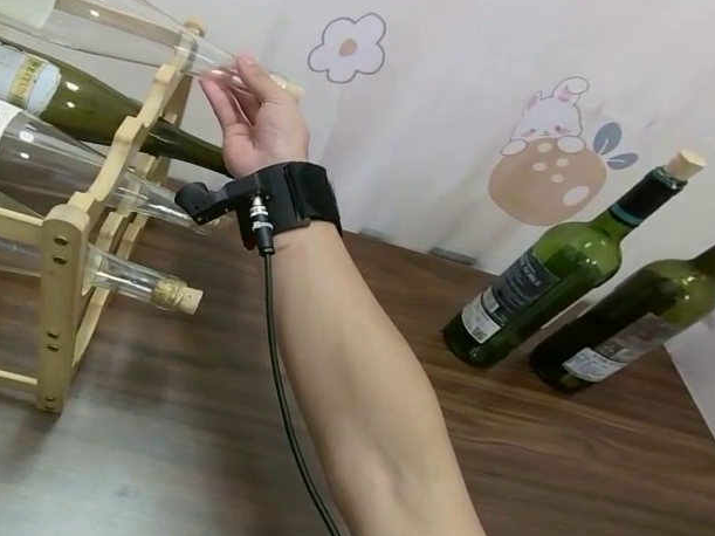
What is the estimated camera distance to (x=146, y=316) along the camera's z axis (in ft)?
1.699

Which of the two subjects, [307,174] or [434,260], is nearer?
[307,174]

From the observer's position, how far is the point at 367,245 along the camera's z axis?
81.5 centimetres

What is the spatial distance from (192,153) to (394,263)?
34.8cm

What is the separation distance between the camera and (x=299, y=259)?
1.224ft

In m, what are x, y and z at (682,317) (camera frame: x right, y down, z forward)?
(0.317, 0.054, 0.614)

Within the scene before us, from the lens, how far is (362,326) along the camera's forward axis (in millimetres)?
355

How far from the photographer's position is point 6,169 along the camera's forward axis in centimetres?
47.8

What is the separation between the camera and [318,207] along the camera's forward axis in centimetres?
39.8

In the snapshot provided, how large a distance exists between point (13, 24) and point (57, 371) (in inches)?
13.00

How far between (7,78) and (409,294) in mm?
533

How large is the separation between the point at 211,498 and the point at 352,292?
23.3 cm

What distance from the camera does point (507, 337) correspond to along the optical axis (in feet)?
2.174

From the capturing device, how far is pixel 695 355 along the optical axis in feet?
2.646

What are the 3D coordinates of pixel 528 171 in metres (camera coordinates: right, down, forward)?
(0.204, -0.132, 0.710)

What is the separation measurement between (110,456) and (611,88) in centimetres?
63.2

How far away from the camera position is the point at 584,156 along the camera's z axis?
0.686 meters

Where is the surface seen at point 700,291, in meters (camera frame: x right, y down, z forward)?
(0.325, 0.024, 0.598)

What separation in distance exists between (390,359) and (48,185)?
1.220 feet
